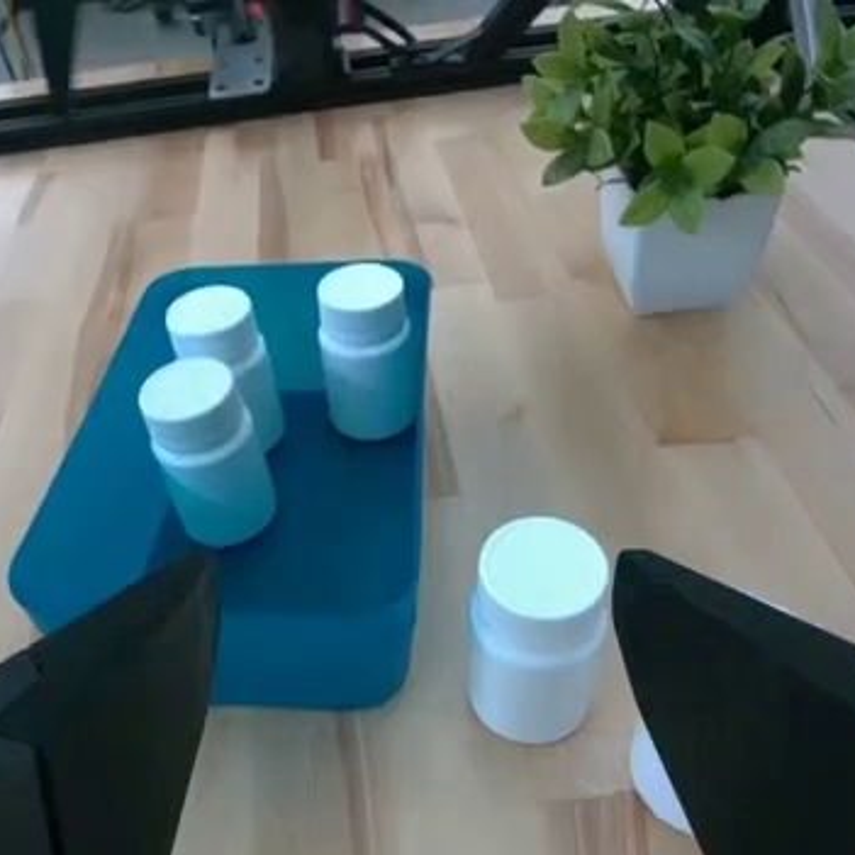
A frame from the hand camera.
To face the cap at 359,288 head-on, the hand should translate 0.7 centimetres to the left and 0.7 centimetres up.
Laterally, the bottle at 198,417 lies away from the gripper tips by 6.4 centimetres to the left.
The bottle at 198,417 lies ahead of the gripper tips, along the gripper axis, by 17.1 centimetres.
